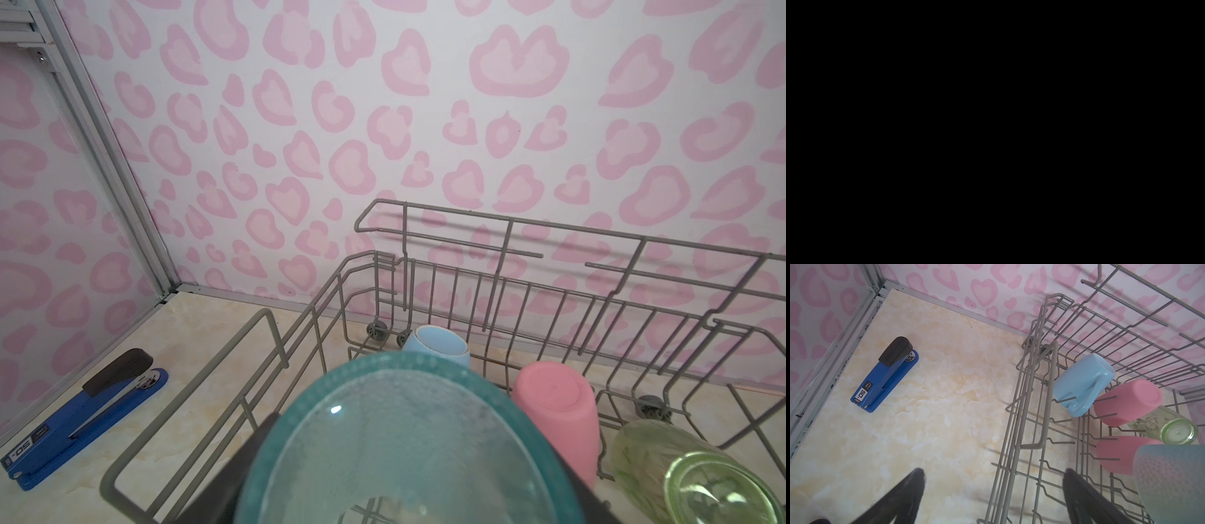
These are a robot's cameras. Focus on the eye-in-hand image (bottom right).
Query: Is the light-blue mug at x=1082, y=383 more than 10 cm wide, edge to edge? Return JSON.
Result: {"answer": false}
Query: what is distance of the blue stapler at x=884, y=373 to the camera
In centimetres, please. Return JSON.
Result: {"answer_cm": 27.3}
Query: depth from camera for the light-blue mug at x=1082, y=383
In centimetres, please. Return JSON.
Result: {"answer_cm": 28.6}
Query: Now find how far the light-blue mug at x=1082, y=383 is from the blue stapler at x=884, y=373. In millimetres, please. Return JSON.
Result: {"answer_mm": 381}
